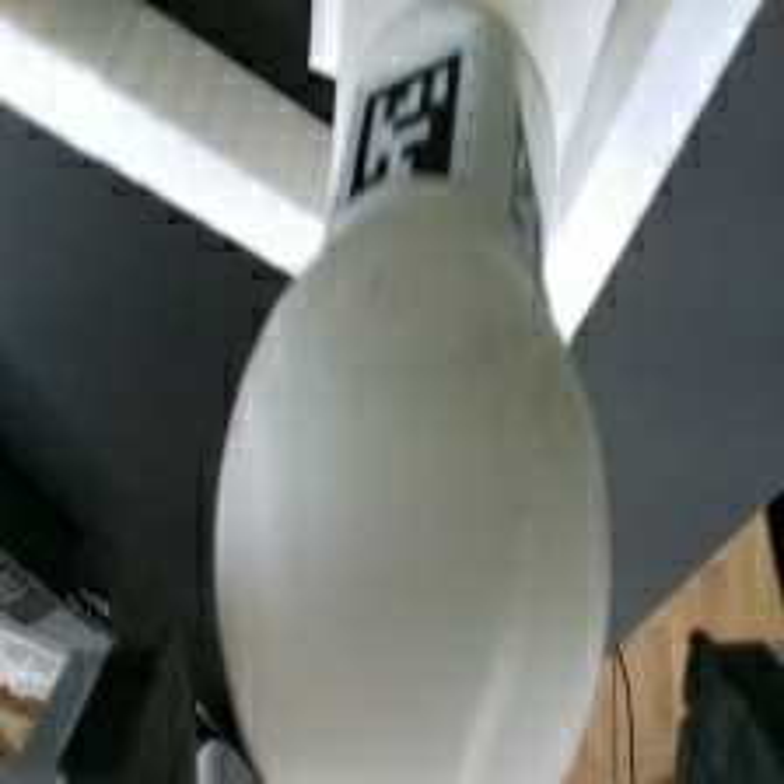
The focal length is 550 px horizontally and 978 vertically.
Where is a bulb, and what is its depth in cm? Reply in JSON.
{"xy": [404, 456], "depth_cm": 6.7}
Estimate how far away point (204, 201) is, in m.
0.198
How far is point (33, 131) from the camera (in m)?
0.232
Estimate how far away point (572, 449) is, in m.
0.071
